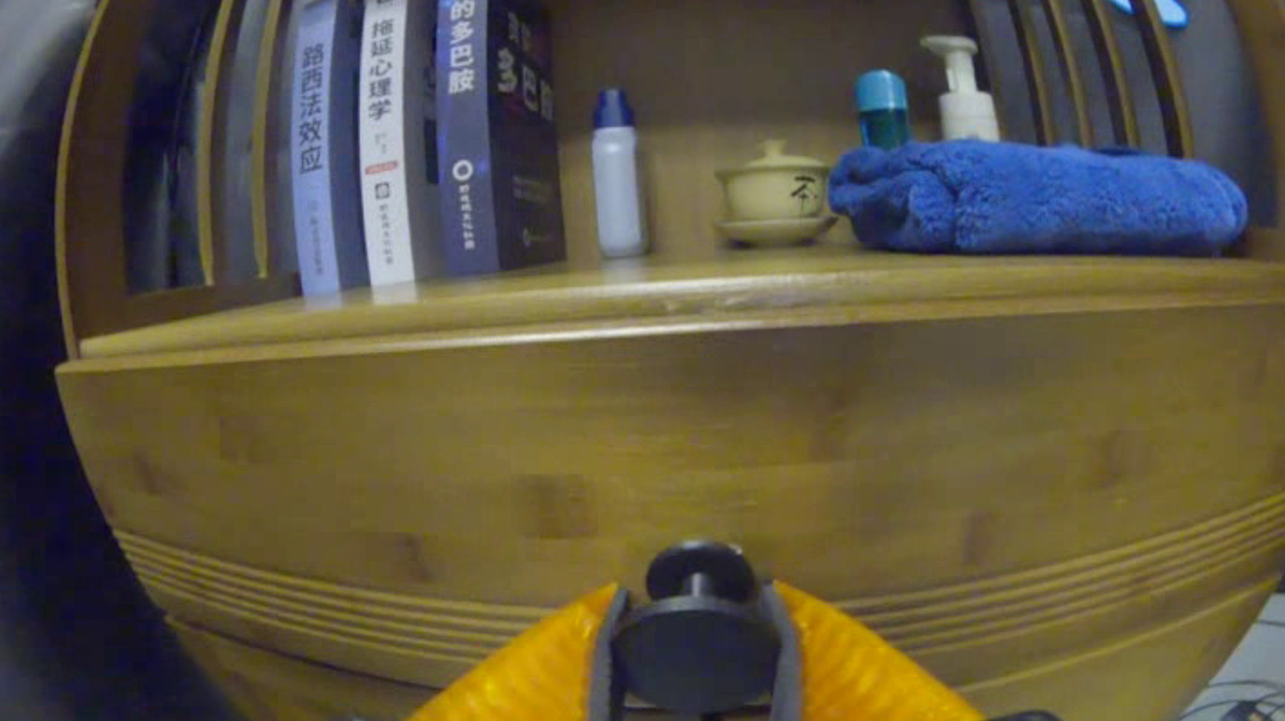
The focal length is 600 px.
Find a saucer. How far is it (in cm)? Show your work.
Location: (753, 231)
Endpoints: (726, 234), (828, 227)
Apparent size = √((828 - 726)² + (234 - 227)²) = 102 px
True size ≈ 6.8 cm
Distance from the camera = focal length × true size / apparent size = 600 × 6.8 / 102 = 40.0 cm
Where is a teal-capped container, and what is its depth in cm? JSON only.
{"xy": [882, 104], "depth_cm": 36.2}
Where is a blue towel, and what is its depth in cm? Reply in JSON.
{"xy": [964, 195], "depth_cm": 19.3}
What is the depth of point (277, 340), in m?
0.147
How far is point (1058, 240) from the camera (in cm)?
18.8
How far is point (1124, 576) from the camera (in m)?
0.150
